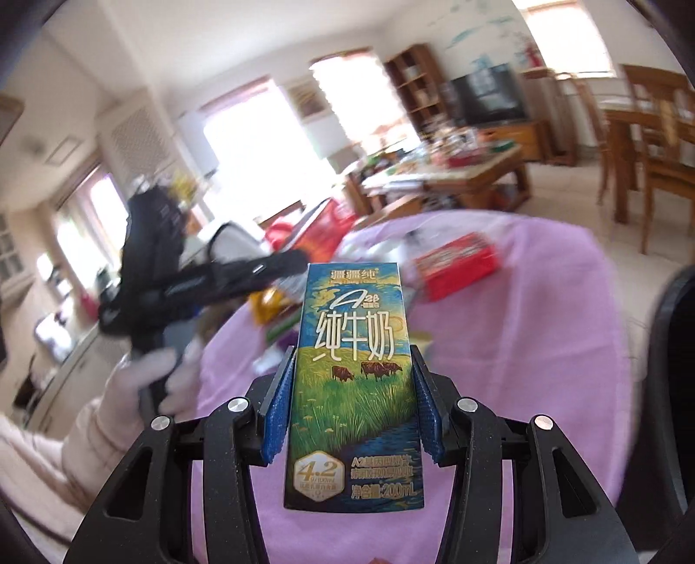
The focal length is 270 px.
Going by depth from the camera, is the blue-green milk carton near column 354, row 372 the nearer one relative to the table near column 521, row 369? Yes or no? yes
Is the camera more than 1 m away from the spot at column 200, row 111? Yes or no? yes
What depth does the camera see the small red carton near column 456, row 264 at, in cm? 28.6 cm
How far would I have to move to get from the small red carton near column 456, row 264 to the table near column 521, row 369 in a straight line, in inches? 5.6 in
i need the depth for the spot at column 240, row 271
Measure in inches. 6.5 in
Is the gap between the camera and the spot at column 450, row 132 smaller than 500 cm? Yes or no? yes
